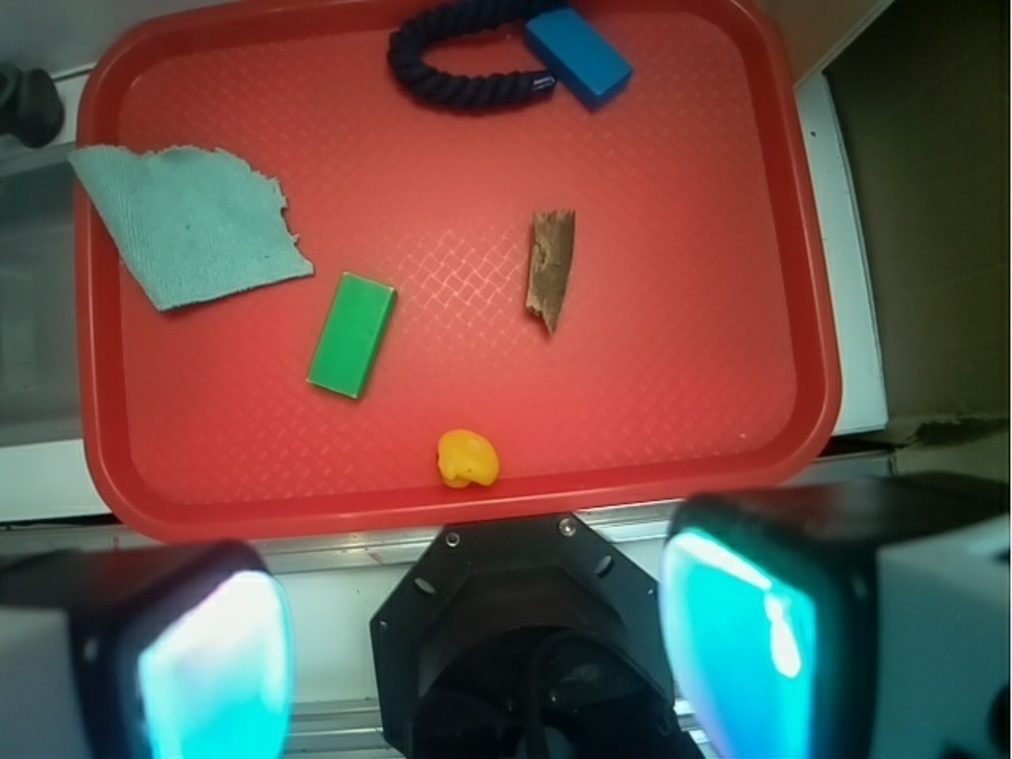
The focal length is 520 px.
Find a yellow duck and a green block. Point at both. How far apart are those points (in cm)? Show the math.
Yellow duck: at (468, 457), depth ~ 26.0 cm
Green block: at (350, 336), depth ~ 26.9 cm
Difference in the image plane ~ 8.7 cm
Depth difference = 26.9 - 26.0 = 0.9 cm
Straight-line distance = sqrt(difference in the image plane**2 + depth difference**2) = sqrt(8.7**2 + 0.9**2) = 8.7 cm
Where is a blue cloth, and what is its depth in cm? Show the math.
Pixel: (188, 220)
Edge pixels: (110, 233), (280, 189)
Size in pixels = sqrt((280 - 110)**2 + (233 - 189)**2) = 176 px
Physical size ~ 9.3 cm
Distance = focal length * physical size / size in pixels = 520 * 9.3 / 176 = 27.5 cm
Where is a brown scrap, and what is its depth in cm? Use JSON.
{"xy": [549, 268], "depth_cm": 27.3}
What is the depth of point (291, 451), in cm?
27.5
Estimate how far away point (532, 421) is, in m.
0.277
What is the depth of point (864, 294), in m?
0.290
